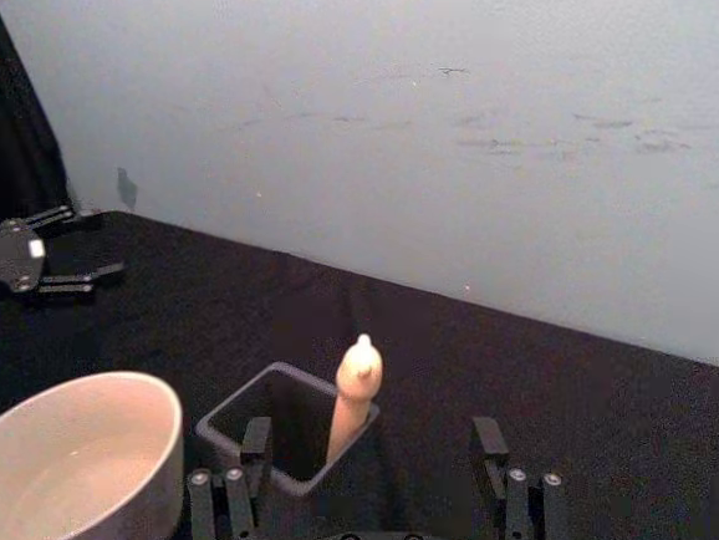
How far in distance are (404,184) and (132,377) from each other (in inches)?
11.87

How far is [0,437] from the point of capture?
0.296 metres

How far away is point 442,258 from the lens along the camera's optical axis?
501 millimetres

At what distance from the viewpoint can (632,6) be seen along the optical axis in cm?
32.4

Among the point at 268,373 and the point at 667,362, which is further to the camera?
the point at 667,362

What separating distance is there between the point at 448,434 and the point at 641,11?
0.311m

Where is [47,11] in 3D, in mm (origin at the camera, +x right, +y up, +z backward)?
(-466, 386, -721)

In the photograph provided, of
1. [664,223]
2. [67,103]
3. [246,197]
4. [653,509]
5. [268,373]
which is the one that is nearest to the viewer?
[268,373]

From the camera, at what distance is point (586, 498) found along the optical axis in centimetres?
29.6

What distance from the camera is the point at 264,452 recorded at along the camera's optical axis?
0.470 feet

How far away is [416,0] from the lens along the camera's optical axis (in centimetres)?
40.3

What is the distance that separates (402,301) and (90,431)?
0.298 metres

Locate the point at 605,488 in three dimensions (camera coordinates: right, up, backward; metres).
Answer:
(0.152, -0.135, -0.301)

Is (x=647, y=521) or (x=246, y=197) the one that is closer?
(x=647, y=521)

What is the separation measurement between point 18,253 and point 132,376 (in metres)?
0.150

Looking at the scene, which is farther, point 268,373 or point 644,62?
point 644,62

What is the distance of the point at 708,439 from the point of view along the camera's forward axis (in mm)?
323

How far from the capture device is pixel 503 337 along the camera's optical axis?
0.436 metres

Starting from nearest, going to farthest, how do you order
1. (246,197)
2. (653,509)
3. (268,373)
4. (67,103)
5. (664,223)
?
(268,373)
(653,509)
(664,223)
(246,197)
(67,103)

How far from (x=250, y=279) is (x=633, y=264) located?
0.395 metres

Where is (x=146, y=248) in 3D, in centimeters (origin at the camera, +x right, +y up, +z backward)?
(-30.9, 3.1, -70.1)

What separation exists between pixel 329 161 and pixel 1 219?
74.3 cm

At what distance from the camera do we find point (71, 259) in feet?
2.278
